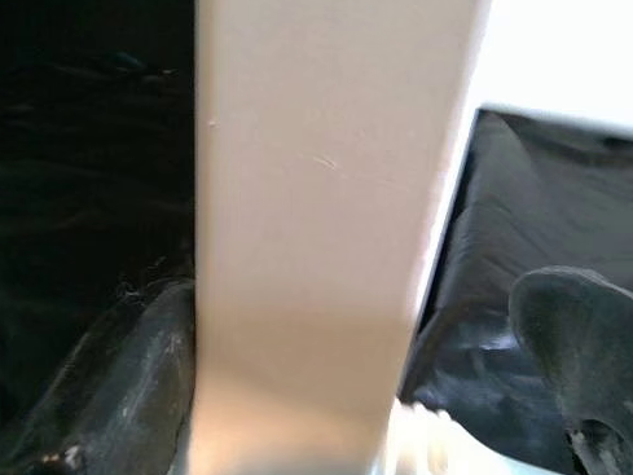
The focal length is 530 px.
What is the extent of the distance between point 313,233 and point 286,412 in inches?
1.28

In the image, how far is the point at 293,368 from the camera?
86 mm

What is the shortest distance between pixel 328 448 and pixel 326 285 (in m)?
0.031

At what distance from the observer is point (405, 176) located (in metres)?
0.072

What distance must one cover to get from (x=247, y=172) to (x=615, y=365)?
5.8cm

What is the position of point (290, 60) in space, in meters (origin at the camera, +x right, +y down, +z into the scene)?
(-0.003, -0.024, 0.070)

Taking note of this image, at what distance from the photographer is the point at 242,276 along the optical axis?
8.2cm

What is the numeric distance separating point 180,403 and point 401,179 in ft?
0.161

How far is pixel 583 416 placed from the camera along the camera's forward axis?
7.7 cm

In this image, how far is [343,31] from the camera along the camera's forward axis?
0.067 metres

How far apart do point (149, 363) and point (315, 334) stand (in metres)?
0.026

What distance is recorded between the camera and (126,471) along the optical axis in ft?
0.214

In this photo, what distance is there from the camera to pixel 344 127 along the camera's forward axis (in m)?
0.072

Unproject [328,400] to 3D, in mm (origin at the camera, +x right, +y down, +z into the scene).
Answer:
(2, 27, 87)

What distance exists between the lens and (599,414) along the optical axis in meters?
0.073

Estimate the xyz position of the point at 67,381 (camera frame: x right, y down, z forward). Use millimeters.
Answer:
(-31, 18, 66)

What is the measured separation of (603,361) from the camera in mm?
73
